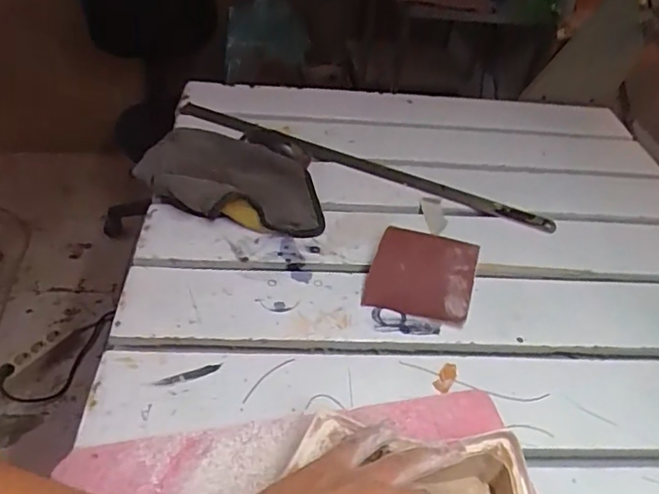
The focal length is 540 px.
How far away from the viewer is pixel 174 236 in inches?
22.81

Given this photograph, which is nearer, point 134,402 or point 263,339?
point 134,402

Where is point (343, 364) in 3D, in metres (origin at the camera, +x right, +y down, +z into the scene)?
(0.012, 0.104, 0.480)

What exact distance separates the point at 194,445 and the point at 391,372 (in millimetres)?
175

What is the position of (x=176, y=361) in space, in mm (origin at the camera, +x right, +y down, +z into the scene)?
(-131, 99, 466)

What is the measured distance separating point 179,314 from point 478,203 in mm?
382

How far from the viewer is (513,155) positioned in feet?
2.425

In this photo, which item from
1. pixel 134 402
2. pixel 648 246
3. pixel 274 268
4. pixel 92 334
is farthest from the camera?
pixel 92 334

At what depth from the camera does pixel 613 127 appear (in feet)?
2.739

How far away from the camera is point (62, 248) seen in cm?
165.5

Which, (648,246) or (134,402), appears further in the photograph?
(648,246)

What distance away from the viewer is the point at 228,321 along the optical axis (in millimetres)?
500

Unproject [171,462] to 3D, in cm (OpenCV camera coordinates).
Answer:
(-11.3, 15.4, 38.9)

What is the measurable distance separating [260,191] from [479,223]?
0.260 meters

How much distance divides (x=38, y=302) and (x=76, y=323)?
15.6 centimetres

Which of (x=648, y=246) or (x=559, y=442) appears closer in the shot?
(x=559, y=442)

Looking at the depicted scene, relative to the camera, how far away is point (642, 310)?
1.862 ft

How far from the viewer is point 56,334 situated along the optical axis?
1.445m

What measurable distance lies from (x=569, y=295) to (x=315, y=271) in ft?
0.888

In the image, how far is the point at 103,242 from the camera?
175.8cm

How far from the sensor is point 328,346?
0.496m

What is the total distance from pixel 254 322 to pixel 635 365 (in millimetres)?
357

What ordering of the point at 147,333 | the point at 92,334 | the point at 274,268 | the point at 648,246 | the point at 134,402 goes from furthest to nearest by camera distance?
the point at 92,334 > the point at 648,246 > the point at 274,268 > the point at 147,333 > the point at 134,402
